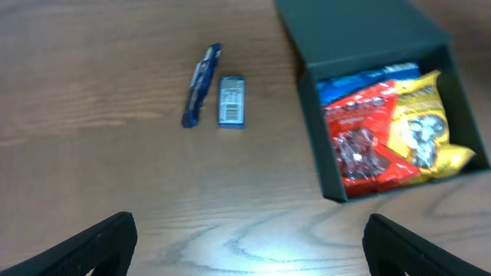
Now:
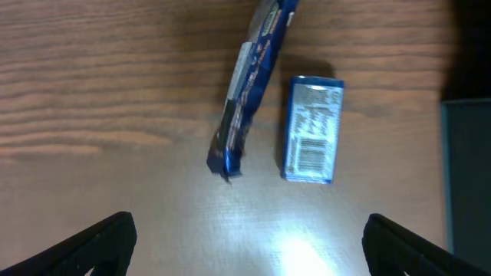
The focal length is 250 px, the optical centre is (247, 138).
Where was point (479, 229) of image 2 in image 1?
[315, 140]
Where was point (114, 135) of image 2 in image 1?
[133, 114]
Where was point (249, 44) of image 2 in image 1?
[199, 64]
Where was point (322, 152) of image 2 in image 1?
[236, 110]
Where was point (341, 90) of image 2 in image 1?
[243, 81]
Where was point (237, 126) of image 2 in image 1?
[195, 99]
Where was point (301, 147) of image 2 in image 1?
[226, 108]
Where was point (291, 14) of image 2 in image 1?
[218, 51]
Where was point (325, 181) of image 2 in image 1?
[240, 124]
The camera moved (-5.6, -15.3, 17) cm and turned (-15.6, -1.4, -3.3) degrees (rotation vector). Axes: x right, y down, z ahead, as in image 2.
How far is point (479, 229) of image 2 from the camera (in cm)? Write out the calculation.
Same point in image 1: (315, 140)
Lens distortion: small
With the camera's turn undone = (315, 140) rotated by (15.6, 1.4, 3.3) degrees = (326, 75)
Parallax in y = 75 - 229 = -154 px
Pixels from centre = 75 - 138 = -63 px
Depth = (focal length × move down - pixels from centre × move ahead) / parallax = (250 × (-15.3) - (-63) × 17) / (-154) = (-3825 - (-1071)) / (-154) = -2754 / (-154) = 17.9 cm
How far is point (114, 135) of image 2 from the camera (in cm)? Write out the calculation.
Same point in image 1: (133, 114)
Lens distortion: small
With the camera's turn undone = (133, 114) rotated by (15.6, 1.4, 3.3) degrees = (136, 35)
Parallax in y = 35 - 135 = -100 px
Pixels from centre = 35 - 138 = -103 px
Depth = (focal length × move down - pixels from centre × move ahead) / parallax = (250 × (-15.3) - (-103) × 17) / (-100) = (-3825 - (-1751)) / (-100) = -2074 / (-100) = 20.7 cm
